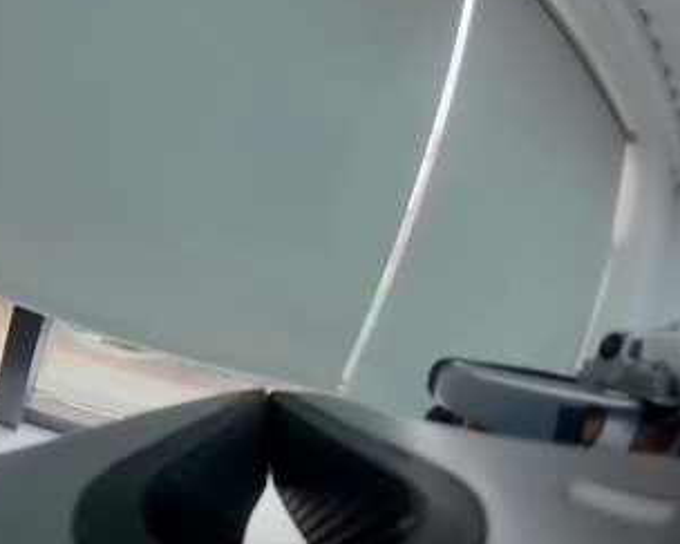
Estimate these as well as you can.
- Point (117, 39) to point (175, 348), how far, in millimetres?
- 719 mm
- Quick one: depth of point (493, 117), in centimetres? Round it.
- 115 cm
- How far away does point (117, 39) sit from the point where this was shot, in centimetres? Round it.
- 50 cm
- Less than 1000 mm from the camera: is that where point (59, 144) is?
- Yes
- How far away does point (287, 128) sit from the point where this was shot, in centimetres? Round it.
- 76 cm
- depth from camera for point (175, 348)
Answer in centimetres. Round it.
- 72 cm
